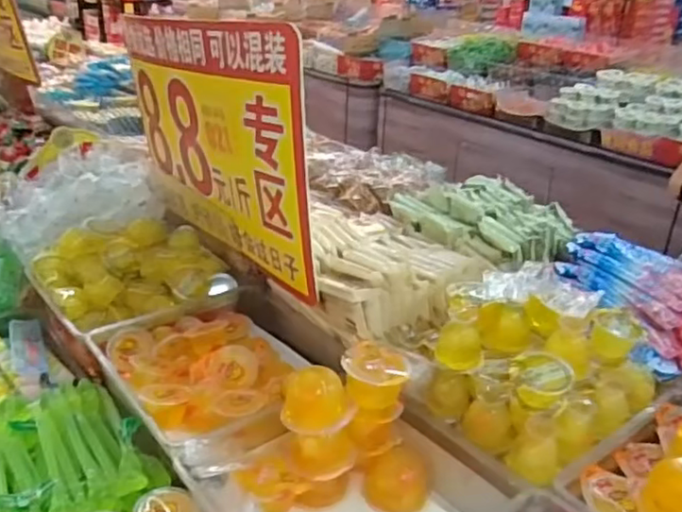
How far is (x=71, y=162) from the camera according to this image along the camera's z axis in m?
1.361

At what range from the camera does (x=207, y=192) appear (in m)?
1.095

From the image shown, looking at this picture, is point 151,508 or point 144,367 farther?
point 144,367

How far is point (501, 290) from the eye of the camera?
90.9cm

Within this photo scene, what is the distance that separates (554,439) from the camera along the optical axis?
748 mm

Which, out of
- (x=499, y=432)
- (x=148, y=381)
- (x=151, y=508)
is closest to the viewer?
(x=151, y=508)

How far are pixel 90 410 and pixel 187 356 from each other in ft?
0.517

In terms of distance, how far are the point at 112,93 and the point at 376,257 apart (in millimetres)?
1368

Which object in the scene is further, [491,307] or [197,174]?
[197,174]

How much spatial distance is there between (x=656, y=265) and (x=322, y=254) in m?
0.536

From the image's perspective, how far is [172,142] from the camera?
115.0cm

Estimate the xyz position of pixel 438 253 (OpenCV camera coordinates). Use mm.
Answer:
(165, -4, 1073)

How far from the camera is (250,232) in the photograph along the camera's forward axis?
101.8 cm

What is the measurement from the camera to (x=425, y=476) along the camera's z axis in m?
0.826

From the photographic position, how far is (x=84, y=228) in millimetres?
1160

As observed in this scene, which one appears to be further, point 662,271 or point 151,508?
point 662,271

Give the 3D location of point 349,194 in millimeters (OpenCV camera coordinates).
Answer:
(18, -125, 1283)

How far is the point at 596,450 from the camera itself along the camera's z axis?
77.5cm

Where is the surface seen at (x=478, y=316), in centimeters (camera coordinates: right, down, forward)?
(18.0, 8.0, 83.5)

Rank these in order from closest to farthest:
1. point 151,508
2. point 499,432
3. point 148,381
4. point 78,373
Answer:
point 151,508, point 499,432, point 148,381, point 78,373

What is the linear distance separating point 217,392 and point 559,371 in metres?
0.441

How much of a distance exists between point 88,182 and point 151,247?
0.842 ft

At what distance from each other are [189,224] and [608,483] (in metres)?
0.849
